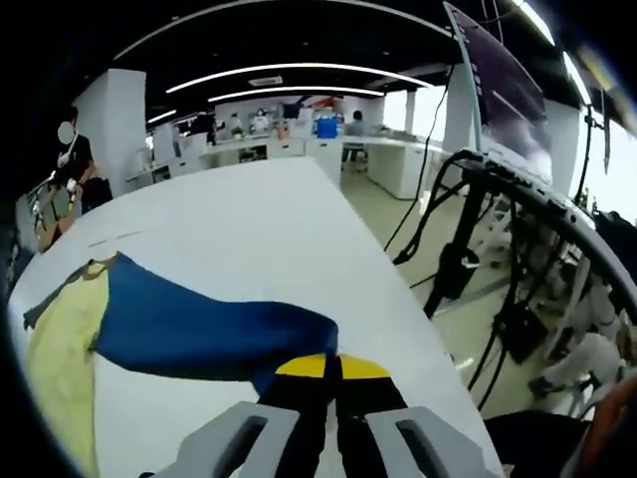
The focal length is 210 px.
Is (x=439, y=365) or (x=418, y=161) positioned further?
(x=418, y=161)

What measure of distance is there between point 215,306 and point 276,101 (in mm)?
5881

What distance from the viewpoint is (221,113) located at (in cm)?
404.8

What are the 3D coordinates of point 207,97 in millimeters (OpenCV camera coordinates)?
(-3329, -4365, 3821)

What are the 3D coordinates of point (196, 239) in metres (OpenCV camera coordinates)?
(-0.218, -0.027, 0.299)

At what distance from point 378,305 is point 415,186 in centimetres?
272.9

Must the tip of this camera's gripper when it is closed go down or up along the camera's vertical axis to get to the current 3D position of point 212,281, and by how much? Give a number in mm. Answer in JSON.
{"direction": "up", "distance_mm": 25}

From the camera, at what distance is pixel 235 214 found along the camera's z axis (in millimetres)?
373

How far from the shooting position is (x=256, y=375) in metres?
0.12

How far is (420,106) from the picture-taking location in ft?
10.91

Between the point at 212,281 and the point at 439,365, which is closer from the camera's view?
the point at 439,365

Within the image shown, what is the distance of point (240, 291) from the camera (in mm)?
211

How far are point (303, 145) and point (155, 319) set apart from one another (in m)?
2.22

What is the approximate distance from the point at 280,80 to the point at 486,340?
6478 millimetres

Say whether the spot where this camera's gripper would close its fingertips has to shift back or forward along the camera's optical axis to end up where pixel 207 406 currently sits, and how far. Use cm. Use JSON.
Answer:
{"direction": "back", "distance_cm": 2.9}

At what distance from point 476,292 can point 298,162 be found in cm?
143.2

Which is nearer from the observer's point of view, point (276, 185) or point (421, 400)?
point (421, 400)

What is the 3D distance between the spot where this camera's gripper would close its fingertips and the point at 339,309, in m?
0.07

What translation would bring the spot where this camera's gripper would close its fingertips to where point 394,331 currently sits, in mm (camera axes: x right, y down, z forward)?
(48, 12, 46)

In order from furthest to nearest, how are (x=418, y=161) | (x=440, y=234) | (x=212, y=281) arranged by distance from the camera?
(x=418, y=161), (x=440, y=234), (x=212, y=281)

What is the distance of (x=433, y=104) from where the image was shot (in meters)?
2.99

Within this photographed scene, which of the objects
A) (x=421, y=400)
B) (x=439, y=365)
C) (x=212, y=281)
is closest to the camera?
(x=421, y=400)

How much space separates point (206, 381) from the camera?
0.372ft

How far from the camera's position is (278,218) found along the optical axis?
0.35 metres

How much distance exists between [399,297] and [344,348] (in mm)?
85

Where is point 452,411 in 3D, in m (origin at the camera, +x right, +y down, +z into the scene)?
(0.091, 0.114, 0.103)

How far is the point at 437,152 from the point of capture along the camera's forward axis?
8.551 feet
